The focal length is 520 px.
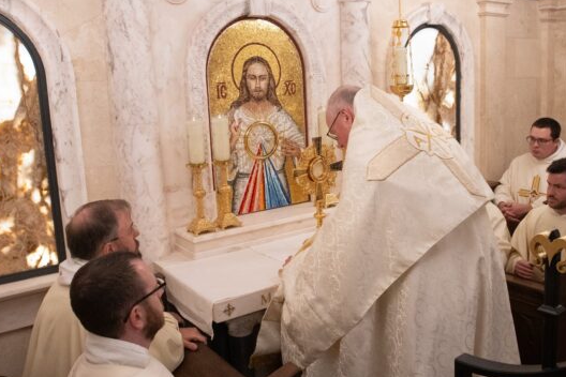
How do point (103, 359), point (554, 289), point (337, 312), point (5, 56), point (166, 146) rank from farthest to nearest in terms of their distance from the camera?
point (166, 146) > point (5, 56) > point (337, 312) > point (103, 359) > point (554, 289)

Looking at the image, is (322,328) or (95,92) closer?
(322,328)

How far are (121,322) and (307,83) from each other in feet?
11.6

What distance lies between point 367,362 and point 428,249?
2.27ft

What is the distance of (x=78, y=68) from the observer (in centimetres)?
398

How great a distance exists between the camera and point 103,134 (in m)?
4.15

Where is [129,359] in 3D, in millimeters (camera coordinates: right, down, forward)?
(-539, 603, 1899)

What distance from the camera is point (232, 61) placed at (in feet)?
15.2

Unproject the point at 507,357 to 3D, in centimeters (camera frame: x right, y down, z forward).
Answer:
(123, 92, 280)

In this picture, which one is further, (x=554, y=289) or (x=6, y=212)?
(x=6, y=212)

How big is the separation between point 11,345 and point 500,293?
3444mm

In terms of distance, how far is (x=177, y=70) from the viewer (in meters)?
4.37

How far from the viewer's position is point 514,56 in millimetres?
7101

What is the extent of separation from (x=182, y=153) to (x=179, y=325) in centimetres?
154

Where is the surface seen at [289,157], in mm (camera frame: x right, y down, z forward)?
(76, -297, 4993)

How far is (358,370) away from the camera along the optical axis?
264 cm

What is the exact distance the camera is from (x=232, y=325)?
3.37 metres

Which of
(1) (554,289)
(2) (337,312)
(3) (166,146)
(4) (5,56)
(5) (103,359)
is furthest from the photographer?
(3) (166,146)

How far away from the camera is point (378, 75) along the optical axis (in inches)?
221

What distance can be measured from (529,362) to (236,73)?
129 inches

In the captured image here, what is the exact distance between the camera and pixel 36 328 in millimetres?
2723

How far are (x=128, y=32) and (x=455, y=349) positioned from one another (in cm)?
315
